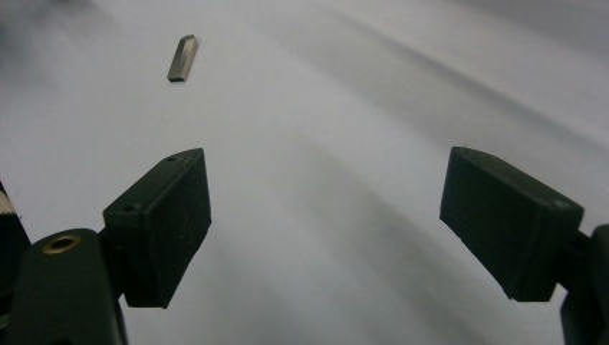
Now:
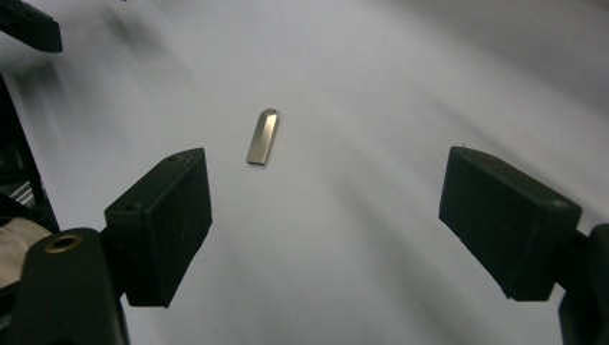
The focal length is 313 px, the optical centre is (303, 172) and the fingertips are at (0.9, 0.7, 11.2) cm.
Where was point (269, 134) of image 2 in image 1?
[188, 55]
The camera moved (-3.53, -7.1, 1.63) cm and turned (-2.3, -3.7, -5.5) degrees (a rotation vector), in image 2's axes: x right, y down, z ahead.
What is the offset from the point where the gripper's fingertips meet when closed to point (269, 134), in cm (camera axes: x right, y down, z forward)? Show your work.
Match in image 1: (188, 55)
Lens distortion: small
Corrected for the turn = (188, 55) rotated by (2.3, 3.7, 5.5) degrees = (221, 33)
Disparity in y = 33 - 134 = -101 px
Pixels from centre = 33 - 172 = -139 px
Depth = (focal length * move down - pixels from centre * move ahead) / disparity = (313 * (-7.1) - (-139) * 1.63) / (-101) = (-2222.3 - (-226.57)) / (-101) = -1995.73 / (-101) = 19.8 cm
Right of the camera = (x - centre x) * depth / focal length = (269 - 303) * 19.8 / 313 = -2.2 cm
Down from the camera = (y - centre y) * depth / focal length = (134 - 172) * 19.8 / 313 = -2.4 cm
Offset = (right, down, depth) - fingertips = (-2.2, -2.4, 19.8) - (0.9, 0.7, 11.2) = (-3.1, -3.1, 8.6) cm
Between the fingers? no
